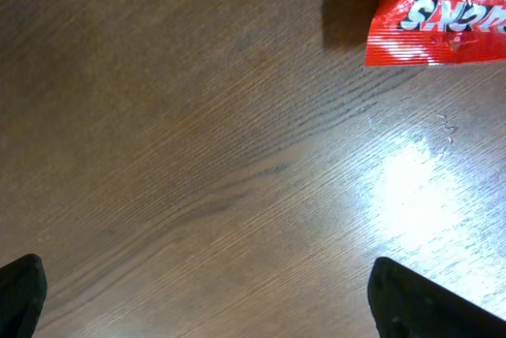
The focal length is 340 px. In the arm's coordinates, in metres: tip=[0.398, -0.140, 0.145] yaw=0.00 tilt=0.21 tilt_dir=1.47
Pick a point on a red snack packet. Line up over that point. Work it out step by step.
Red snack packet: at (450, 12)
Going straight down, the gripper lands at: (201, 153)
Gap right in the picture ≈ 0.146 m
Gap up in the picture ≈ 0.094 m
Picture right, in the arm's axes = (cos(yaw), sin(yaw)) = (cos(0.00), sin(0.00)) = (1.000, 0.000)
Picture up, in the arm's axes = (-sin(yaw), cos(yaw)) = (0.000, 1.000)
Move = gap right * picture right + gap up * picture up = 0.146 * (1.000, 0.000) + 0.094 * (0.000, 1.000) = (0.146, 0.094) m
New position = tip + move = (0.398, -0.140) + (0.146, 0.094) = (0.544, -0.046) m
Distance to move = sqrt(0.146^2 + 0.094^2) = 0.174 m
Already lined up (within 0.02 m)? 0.174 >= 0.02, so no
